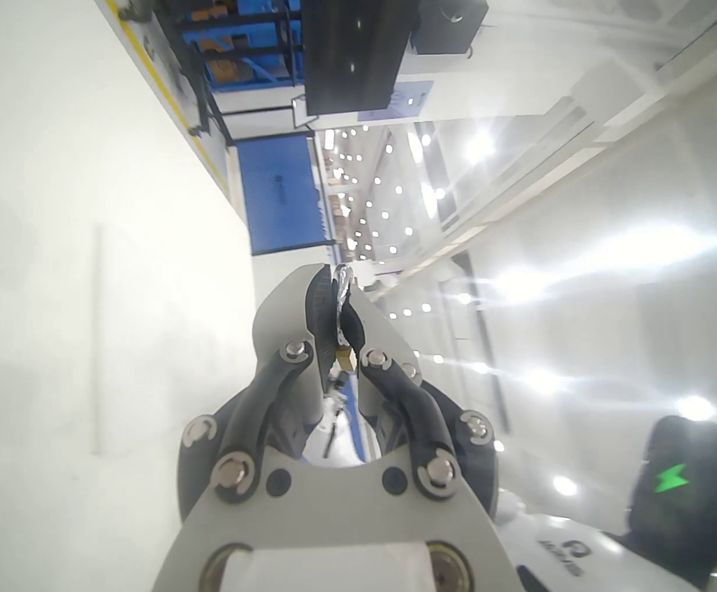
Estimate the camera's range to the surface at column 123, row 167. Maybe 11.0in.
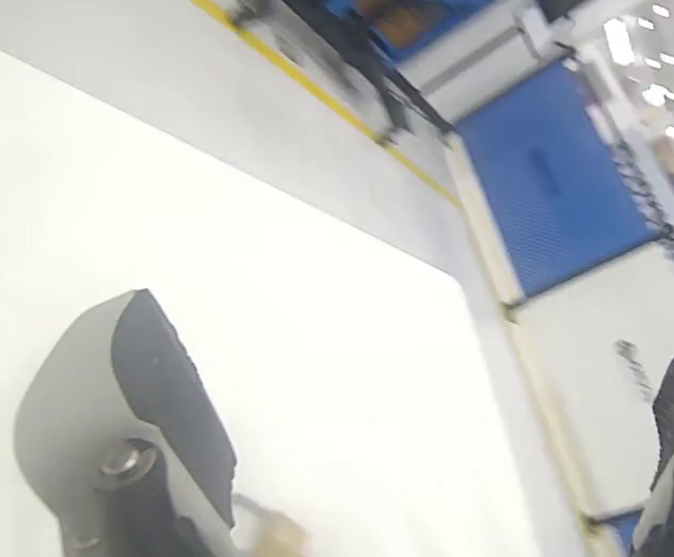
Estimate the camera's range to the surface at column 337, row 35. Maybe 105.9in.
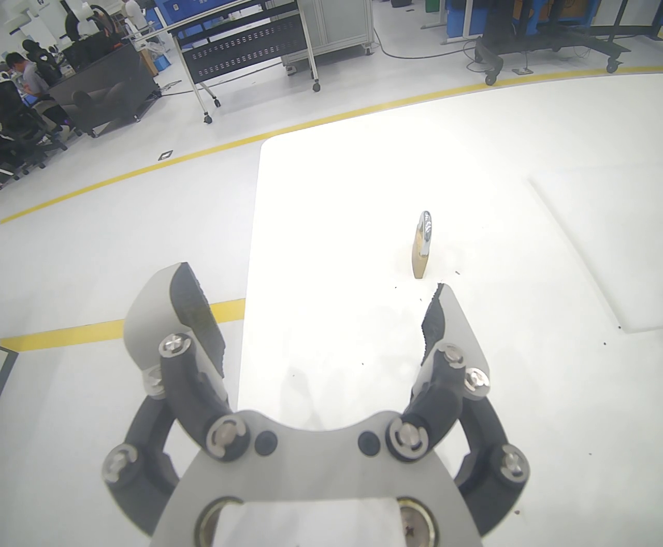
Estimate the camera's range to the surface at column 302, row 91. Maybe 95.2in.
